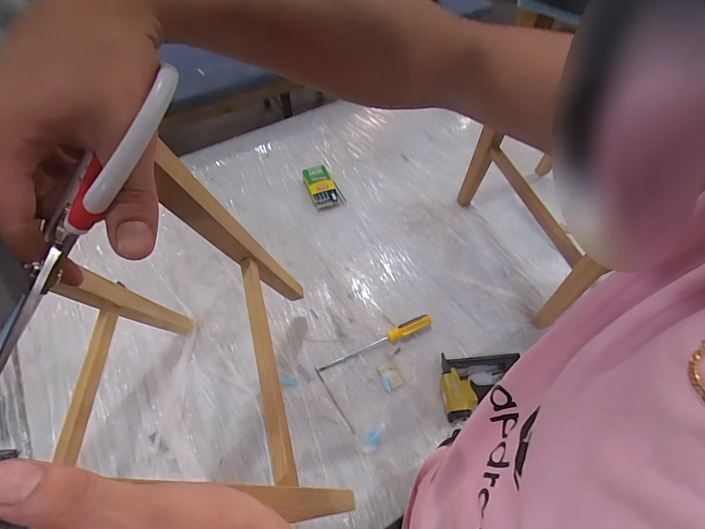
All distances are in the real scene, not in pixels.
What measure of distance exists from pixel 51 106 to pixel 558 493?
317 millimetres

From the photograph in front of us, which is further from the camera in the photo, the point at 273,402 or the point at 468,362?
the point at 468,362

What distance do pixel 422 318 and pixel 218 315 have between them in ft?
1.661

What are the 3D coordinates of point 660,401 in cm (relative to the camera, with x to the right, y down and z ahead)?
(15.2, 6.8, 18.0)

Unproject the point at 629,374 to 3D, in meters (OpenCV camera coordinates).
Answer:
(0.153, 0.061, 0.201)

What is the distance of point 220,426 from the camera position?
30.22 inches

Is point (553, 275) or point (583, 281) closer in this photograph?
point (583, 281)

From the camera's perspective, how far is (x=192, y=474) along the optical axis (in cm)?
70.5

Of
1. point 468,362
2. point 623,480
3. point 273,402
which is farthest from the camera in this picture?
point 468,362

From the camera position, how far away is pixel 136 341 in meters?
0.869

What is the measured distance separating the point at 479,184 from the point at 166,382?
37.95 inches

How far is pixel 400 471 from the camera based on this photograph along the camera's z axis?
2.377 ft

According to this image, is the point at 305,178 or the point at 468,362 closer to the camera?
the point at 468,362

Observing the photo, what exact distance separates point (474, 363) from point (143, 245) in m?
0.790

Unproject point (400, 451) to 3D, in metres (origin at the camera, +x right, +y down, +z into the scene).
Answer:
(0.099, 0.383, 0.745)

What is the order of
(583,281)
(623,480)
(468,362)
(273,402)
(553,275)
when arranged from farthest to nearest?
1. (553,275)
2. (468,362)
3. (583,281)
4. (273,402)
5. (623,480)

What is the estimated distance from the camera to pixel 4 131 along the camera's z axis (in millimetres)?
155

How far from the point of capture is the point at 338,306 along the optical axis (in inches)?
36.50

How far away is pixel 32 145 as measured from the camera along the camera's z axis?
16.5 centimetres

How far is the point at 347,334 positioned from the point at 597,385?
700 millimetres

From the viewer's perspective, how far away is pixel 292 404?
0.789 meters

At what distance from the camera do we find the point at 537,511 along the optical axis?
0.680ft

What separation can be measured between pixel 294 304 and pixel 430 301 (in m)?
0.348
